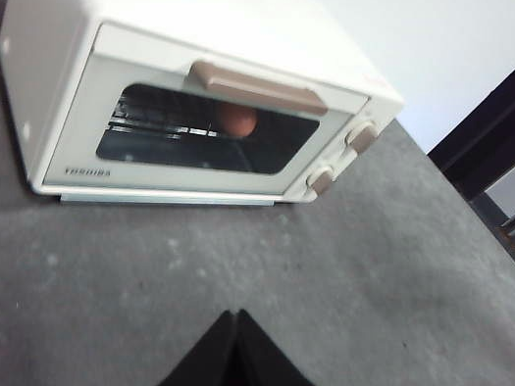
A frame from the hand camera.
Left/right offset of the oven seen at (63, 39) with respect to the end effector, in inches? left by 4.9in
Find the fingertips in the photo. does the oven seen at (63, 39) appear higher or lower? higher
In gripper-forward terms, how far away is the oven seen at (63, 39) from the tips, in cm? 23.7cm
